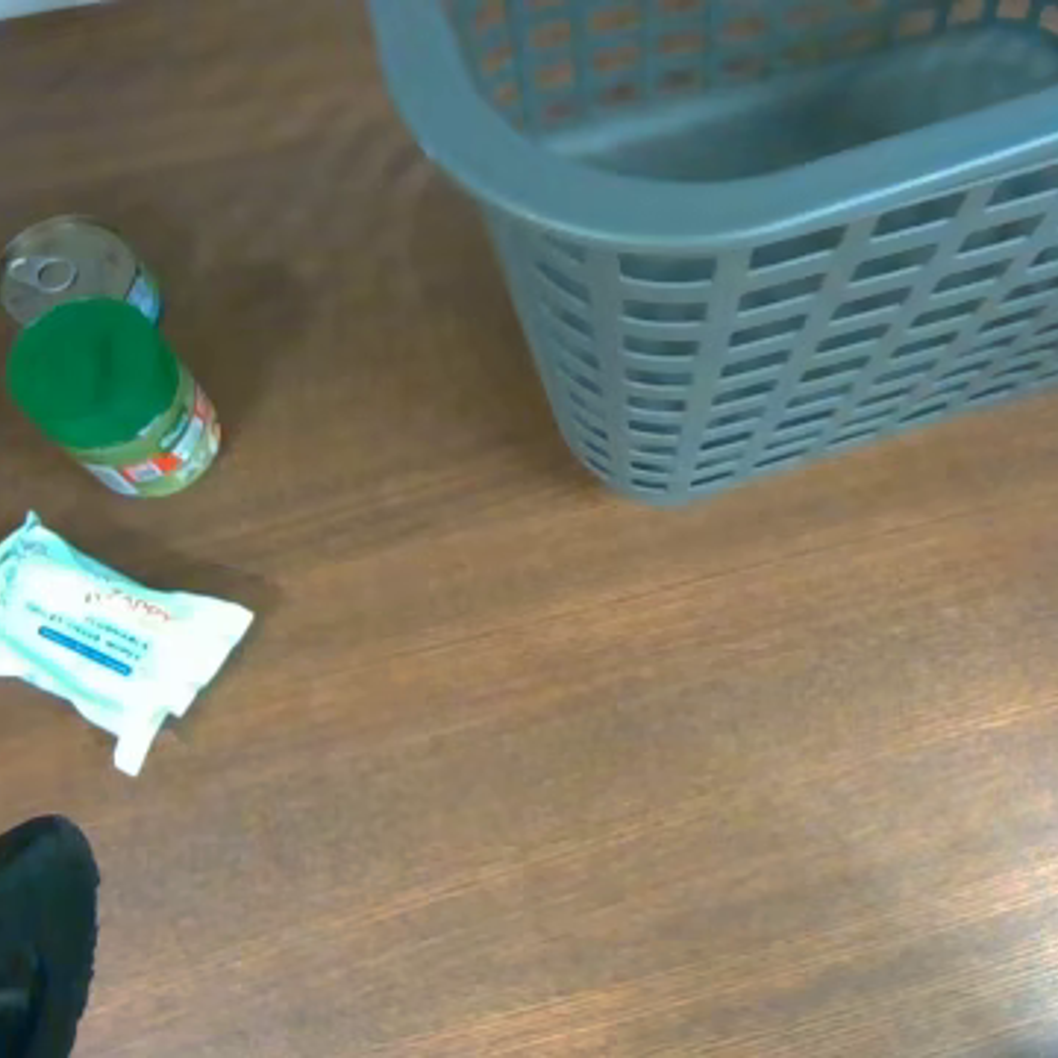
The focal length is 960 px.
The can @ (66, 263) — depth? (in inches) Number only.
19.5

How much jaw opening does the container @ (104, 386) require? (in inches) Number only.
2.4

